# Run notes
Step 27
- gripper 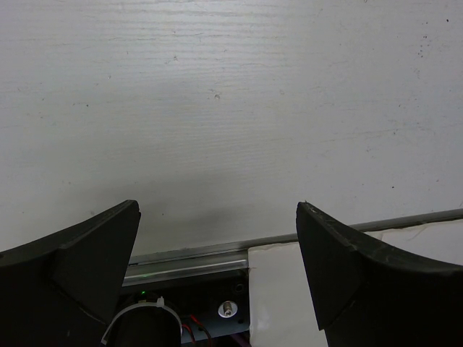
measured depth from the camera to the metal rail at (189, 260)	26.5 centimeters.
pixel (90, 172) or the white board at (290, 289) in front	Pixel (90, 172).
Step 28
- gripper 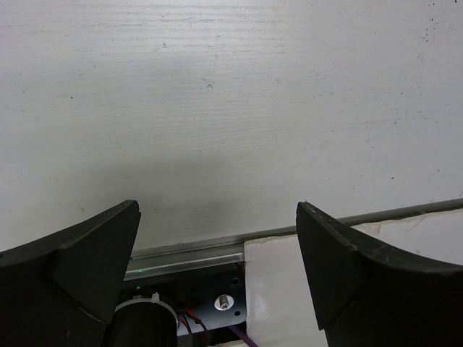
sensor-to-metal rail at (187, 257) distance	26.2 centimeters.
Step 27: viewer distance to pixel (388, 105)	25.1 centimeters.
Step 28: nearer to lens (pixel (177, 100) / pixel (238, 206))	Pixel (177, 100).
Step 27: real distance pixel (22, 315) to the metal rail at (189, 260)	20.5 centimeters.
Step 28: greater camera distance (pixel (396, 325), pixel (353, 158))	Pixel (353, 158).
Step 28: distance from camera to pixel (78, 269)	8.9 centimeters.
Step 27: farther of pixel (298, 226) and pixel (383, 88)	Pixel (383, 88).
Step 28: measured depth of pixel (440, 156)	27.3 centimeters.
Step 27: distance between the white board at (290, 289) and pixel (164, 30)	26.2 centimeters.
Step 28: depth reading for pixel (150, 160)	22.2 centimeters.
